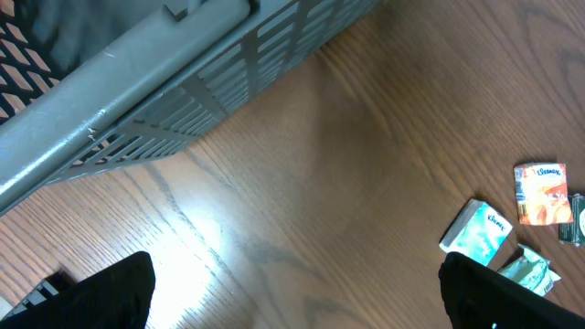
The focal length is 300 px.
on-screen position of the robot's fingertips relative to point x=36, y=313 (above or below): above
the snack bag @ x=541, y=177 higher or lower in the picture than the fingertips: higher
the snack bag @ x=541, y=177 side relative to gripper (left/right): right
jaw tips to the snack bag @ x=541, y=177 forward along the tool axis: 24.2 centimetres
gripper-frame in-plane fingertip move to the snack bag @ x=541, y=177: right: 29.8 centimetres, then down: 9.7 centimetres
